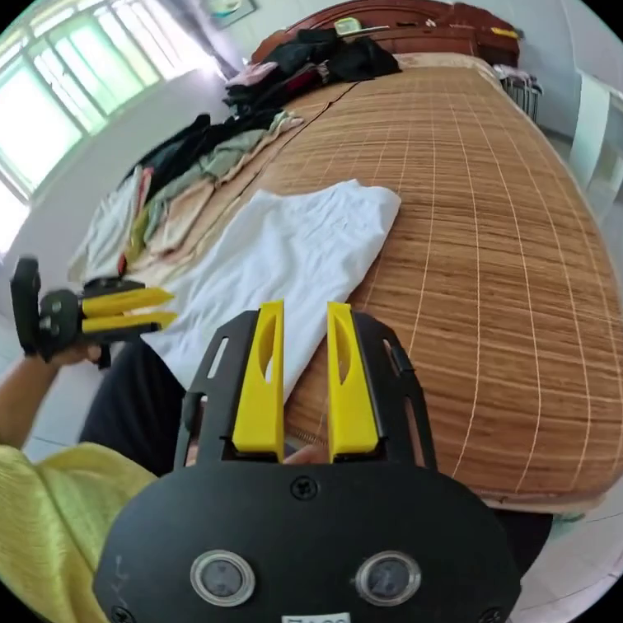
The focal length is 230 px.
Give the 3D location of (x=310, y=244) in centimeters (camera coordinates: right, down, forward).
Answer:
(-0.2, -12.0, 40.2)

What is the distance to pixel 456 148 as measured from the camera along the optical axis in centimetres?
44.0

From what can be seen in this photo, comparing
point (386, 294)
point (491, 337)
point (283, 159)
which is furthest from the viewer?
point (283, 159)

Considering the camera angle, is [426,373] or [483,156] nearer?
[426,373]

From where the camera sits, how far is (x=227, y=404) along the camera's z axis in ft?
0.224

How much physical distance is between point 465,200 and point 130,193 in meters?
1.157

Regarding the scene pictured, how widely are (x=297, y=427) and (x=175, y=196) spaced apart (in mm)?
922

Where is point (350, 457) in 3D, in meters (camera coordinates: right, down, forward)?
(0.012, 0.043, 0.060)

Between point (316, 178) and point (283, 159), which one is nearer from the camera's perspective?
point (316, 178)

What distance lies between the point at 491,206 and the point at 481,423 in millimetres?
379

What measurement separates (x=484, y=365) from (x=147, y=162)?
1513 millimetres

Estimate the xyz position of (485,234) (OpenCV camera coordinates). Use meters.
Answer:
(0.293, -0.131, 0.312)

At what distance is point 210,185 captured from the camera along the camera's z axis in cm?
78.1

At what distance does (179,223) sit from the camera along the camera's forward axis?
714 mm

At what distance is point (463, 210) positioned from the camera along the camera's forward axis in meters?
0.350

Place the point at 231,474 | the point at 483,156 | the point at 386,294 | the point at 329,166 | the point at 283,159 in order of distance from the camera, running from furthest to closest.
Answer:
1. the point at 283,159
2. the point at 329,166
3. the point at 483,156
4. the point at 386,294
5. the point at 231,474

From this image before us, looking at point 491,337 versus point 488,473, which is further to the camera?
point 491,337

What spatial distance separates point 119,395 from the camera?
0.387 m

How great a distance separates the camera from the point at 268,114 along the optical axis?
853 millimetres

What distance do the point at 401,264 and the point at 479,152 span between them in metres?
0.438

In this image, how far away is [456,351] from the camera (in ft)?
0.816

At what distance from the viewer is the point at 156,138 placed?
1583 millimetres

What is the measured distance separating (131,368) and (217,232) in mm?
420
